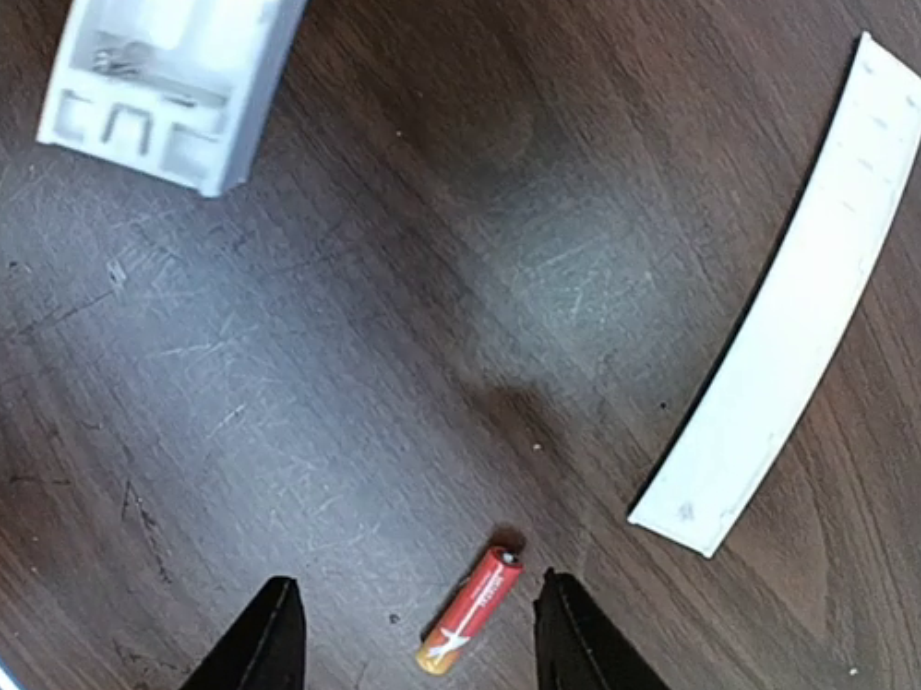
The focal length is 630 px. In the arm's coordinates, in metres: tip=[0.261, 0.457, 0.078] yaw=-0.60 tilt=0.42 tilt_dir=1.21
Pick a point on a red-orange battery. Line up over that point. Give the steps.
Red-orange battery: pixel (488, 583)
Going straight down, the gripper lands at: (446, 483)
Gap right in the image ≈ 0.011 m
Gap up in the image ≈ -0.026 m
Image right, in the arm's axes = (cos(yaw), sin(yaw)) = (cos(-0.60), sin(-0.60)) = (0.825, -0.565)
Image up, in the arm's axes = (-sin(yaw), cos(yaw)) = (0.565, 0.825)
Move = gap right × image right + gap up × image up = 0.011 × (0.825, -0.565) + (-0.026) × (0.565, 0.825) = (-0.006, -0.028) m
Target = tip + move = (0.261, 0.457) + (-0.006, -0.028) = (0.255, 0.429) m
Distance to move = √((-0.006)² + (-0.028)²) = 0.029 m
Lined up to begin with (within 0.02 m)? 0.029 ≥ 0.02, so no
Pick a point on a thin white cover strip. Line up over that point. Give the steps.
Thin white cover strip: pixel (755, 399)
Going straight down, the gripper lands at: (446, 483)
Gap right in the image ≈ 0.082 m
Gap up in the image ≈ 0.020 m
Image right, in the arm's axes = (cos(yaw), sin(yaw)) = (cos(-0.60), sin(-0.60)) = (0.825, -0.565)
Image up, in the arm's axes = (-sin(yaw), cos(yaw)) = (0.565, 0.825)
Move = gap right × image right + gap up × image up = 0.082 × (0.825, -0.565) + 0.020 × (0.565, 0.825) = (0.079, -0.030) m
Target = tip + move = (0.261, 0.457) + (0.079, -0.030) = (0.340, 0.427) m
Distance to move = √(0.079² + (-0.030)²) = 0.085 m
Lined up to begin with (within 0.02 m)? 0.085 ≥ 0.02, so no
